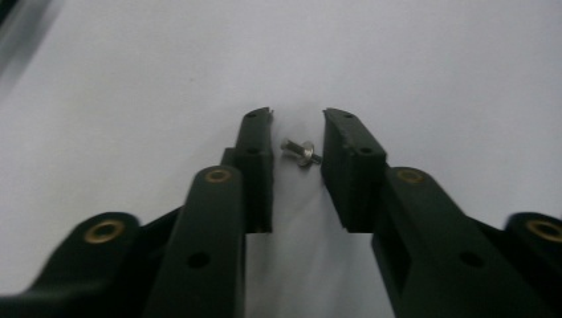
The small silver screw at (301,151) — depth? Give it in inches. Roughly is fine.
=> 4 in
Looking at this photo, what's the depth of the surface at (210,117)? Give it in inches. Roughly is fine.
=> 4 in
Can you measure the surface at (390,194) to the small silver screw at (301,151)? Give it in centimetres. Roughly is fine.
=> 4 cm
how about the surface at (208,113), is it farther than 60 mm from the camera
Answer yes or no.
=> yes
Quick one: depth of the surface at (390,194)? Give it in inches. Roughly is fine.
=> 3 in
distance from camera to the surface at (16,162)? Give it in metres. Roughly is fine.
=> 0.10 m
